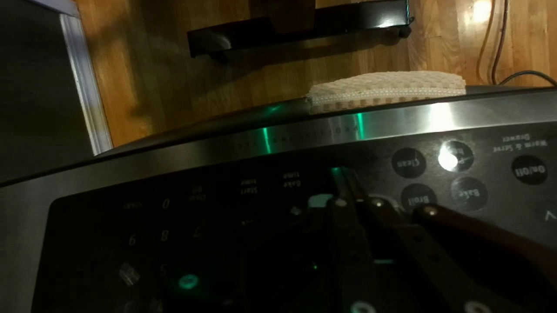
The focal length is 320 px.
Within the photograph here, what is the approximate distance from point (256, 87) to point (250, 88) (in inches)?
0.80

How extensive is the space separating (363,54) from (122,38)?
2.614 ft

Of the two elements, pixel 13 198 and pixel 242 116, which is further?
pixel 242 116

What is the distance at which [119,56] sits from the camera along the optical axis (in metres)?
1.082

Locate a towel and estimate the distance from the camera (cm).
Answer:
(387, 91), 32.4 cm

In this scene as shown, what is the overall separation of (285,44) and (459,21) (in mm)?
533

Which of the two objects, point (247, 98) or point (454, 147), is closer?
point (454, 147)

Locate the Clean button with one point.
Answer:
(408, 162)

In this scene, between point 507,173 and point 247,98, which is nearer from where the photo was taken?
point 507,173

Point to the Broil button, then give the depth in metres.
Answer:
(416, 195), 0.172 metres

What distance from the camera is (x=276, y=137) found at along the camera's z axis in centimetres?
19.8

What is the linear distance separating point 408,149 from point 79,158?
1.059 metres

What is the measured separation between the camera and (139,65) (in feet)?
3.548

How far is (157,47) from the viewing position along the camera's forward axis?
3.498 feet

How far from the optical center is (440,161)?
17.7cm

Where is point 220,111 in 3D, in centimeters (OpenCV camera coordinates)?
(-20.4, -15.7, 108.0)

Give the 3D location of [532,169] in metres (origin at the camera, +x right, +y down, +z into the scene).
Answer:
(0.133, 0.006, 0.169)

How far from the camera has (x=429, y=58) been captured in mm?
993

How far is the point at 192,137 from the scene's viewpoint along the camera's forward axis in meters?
0.209

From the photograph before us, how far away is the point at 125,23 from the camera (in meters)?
1.063
